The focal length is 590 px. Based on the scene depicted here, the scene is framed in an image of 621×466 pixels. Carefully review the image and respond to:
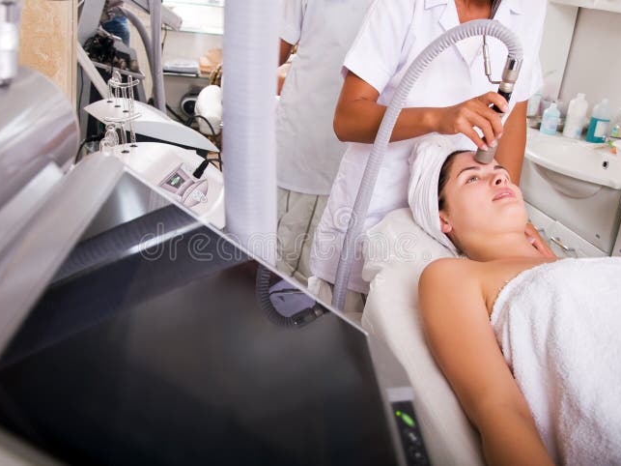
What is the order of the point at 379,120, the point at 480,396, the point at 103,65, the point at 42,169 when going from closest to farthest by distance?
the point at 42,169 → the point at 480,396 → the point at 379,120 → the point at 103,65

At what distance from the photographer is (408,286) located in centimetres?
130

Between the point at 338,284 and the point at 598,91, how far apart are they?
223 cm

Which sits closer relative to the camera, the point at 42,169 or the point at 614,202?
the point at 42,169

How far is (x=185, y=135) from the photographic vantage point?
1607 mm

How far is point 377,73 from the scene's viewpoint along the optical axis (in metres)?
1.37

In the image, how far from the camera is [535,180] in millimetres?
2739

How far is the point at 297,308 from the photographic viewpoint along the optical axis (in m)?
0.65

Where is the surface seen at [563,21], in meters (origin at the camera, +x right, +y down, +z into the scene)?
(1.29, -1.08, 3.05)

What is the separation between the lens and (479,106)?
121cm

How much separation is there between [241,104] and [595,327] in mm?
808

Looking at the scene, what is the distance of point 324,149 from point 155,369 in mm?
1642

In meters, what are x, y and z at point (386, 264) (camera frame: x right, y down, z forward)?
(0.18, 0.07, 1.38)

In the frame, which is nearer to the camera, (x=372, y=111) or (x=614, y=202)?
(x=372, y=111)

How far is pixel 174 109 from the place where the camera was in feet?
12.6

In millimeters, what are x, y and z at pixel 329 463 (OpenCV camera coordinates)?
(16, 190, 485)

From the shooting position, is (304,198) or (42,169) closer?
(42,169)

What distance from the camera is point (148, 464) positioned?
40 cm

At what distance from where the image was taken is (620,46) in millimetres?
2781

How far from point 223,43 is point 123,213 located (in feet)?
0.71

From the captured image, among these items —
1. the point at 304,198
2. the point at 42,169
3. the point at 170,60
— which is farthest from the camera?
the point at 170,60

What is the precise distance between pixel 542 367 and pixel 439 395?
200 mm

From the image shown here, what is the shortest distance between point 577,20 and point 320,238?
2.25m
